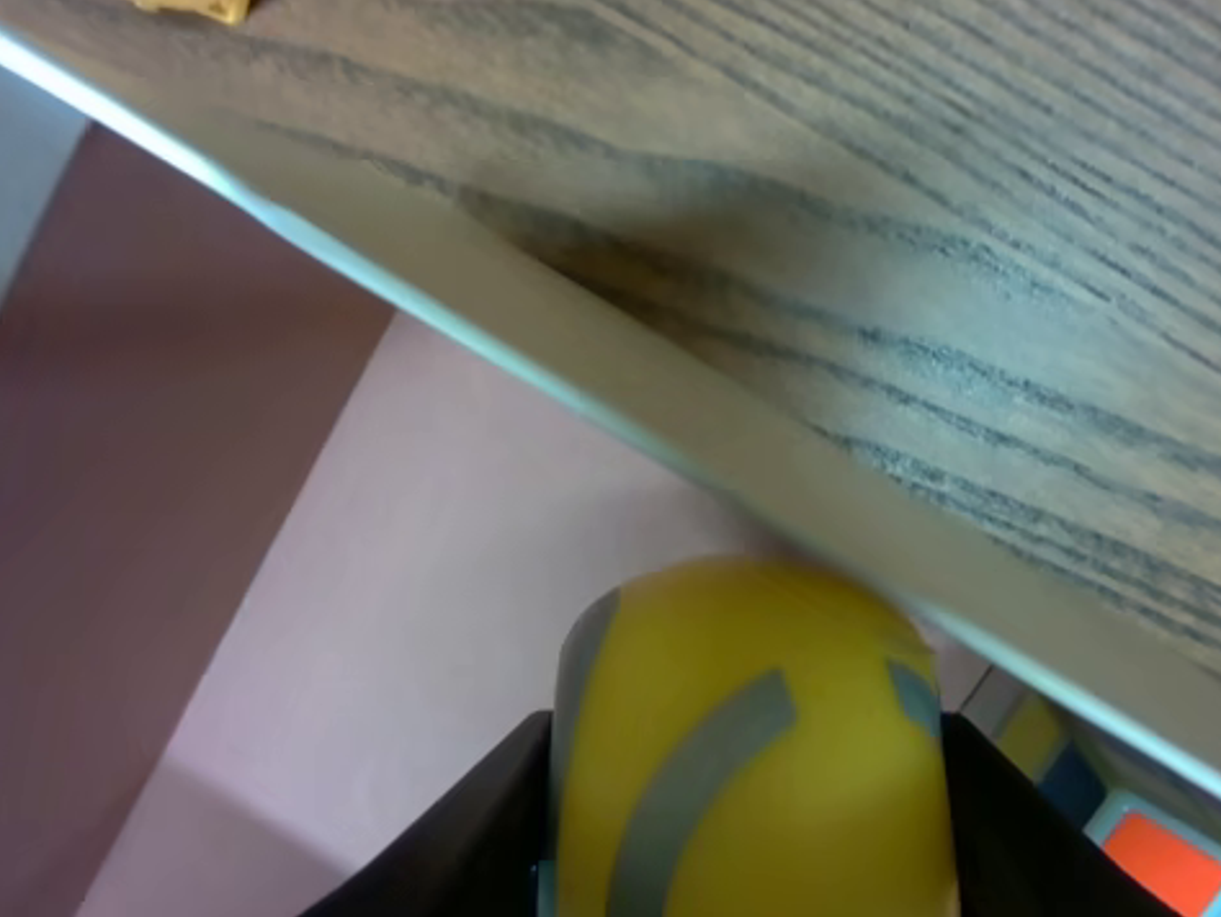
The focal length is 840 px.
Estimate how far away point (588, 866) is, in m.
0.076
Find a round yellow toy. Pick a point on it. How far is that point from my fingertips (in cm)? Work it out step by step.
Where the fingertips would meet: pixel (735, 762), depth ≈ 9.5 cm
Round yellow toy: pixel (753, 802), depth ≈ 7.5 cm
Ahead = object depth − fingertip depth = 7.5 − 9.5 = -2.0 cm
Right of the fingertips ≈ 0.2 cm
Down from the fingertips ≈ -0.4 cm
Straight-line distance = √(ahead² + right² + down²) = √((-2.0)² + 0.2² + (-0.4)²) = 2.0 cm
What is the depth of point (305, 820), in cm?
17.4
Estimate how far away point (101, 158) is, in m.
0.080
